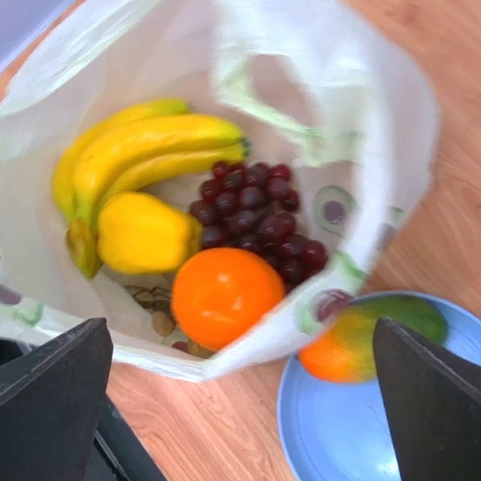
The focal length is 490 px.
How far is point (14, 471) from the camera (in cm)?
8.8
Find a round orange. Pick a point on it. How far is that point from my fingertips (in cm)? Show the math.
Where the fingertips would meet: at (240, 330), depth ≈ 14.9 cm
Round orange: at (227, 291), depth ≈ 34.6 cm
Ahead = object depth - fingertip depth = 34.6 - 14.9 = 19.7 cm
Right of the fingertips ≈ -1.0 cm
Down from the fingertips ≈ -0.4 cm
Straight-line distance = √(ahead² + right² + down²) = √(19.7² + (-1.0)² + (-0.4)²) = 19.7 cm
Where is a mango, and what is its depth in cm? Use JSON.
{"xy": [338, 353], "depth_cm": 37.6}
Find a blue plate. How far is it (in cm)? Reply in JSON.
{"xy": [335, 437], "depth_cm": 42.3}
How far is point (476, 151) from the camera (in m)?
0.439
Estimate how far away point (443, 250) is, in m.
0.432
